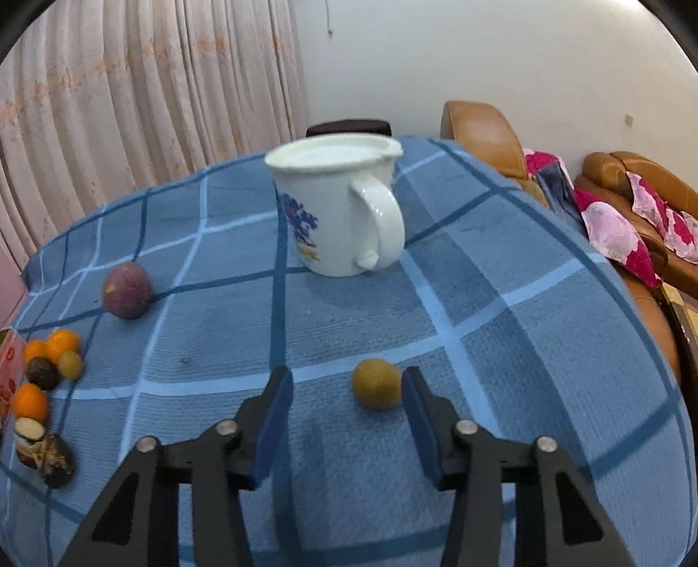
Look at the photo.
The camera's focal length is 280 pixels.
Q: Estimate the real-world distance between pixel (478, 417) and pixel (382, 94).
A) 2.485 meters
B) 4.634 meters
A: A)
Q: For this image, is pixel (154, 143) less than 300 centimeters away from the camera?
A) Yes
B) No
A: A)
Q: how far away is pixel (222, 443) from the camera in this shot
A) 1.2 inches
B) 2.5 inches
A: B)
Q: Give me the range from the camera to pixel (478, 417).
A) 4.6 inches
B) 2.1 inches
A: A)
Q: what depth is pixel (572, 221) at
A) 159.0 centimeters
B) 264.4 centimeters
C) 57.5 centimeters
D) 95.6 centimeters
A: D)
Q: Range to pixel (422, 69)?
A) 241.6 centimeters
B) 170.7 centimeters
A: B)
